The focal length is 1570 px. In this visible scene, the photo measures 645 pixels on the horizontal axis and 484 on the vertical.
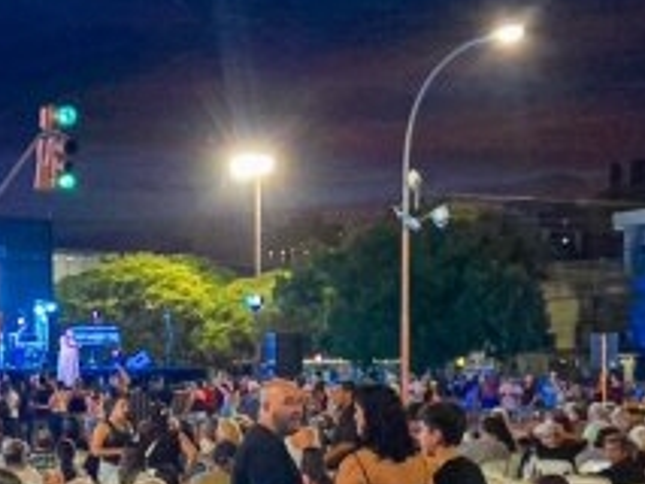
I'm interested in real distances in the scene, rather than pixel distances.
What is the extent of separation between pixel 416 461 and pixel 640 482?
726 centimetres

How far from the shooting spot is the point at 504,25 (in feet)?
74.4

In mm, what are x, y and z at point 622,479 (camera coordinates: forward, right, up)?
(13097, 2468, -1971)

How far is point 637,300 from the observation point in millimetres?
78333

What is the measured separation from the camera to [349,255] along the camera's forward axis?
4808cm

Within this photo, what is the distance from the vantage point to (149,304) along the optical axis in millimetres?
69300

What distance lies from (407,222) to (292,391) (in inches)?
666

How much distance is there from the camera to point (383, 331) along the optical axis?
47.4 m

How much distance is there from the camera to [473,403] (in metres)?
31.8

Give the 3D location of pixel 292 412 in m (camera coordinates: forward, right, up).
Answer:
(6.75, -0.13, -0.74)

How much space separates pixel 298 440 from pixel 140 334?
5762cm

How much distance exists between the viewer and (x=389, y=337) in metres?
47.2

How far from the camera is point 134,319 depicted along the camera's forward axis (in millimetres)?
69180

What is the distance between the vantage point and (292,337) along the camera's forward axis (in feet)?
69.7

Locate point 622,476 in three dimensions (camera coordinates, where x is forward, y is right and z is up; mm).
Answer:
(13092, 2466, -1945)
